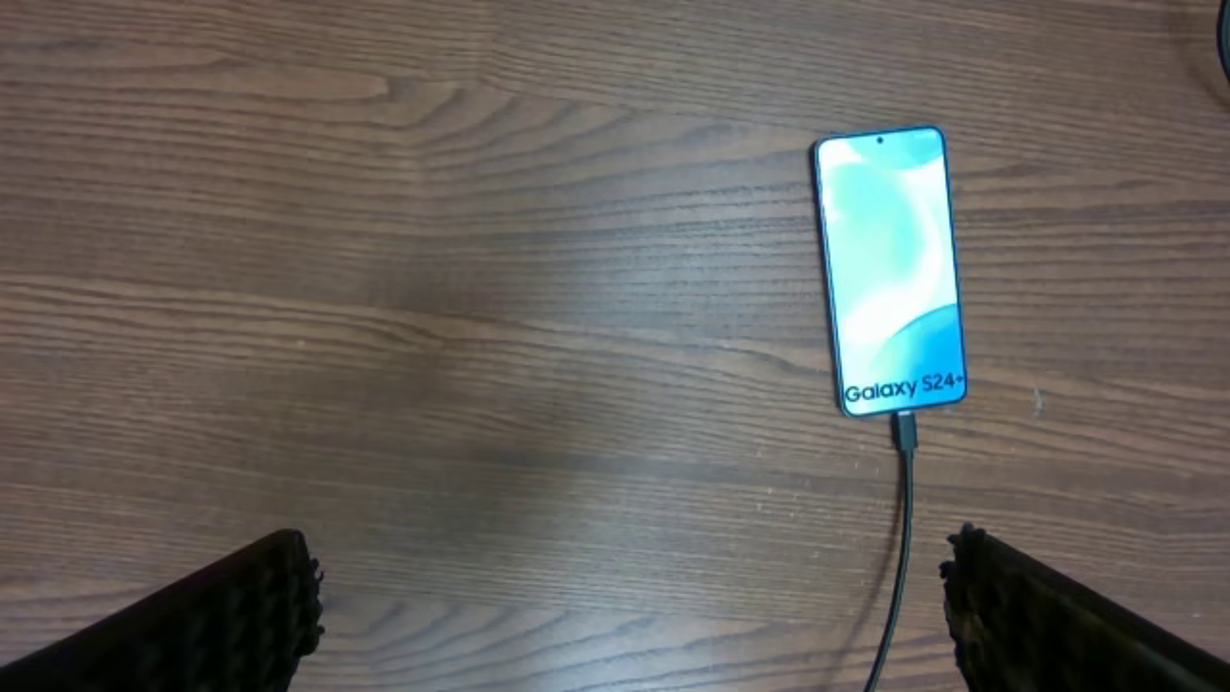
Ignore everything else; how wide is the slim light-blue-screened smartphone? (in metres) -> For the slim light-blue-screened smartphone, the width is 0.074 metres.
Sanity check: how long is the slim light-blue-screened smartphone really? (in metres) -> At full length, the slim light-blue-screened smartphone measures close to 0.155 metres.
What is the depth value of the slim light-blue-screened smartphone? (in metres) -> The distance between the lens and the slim light-blue-screened smartphone is 0.344 metres.
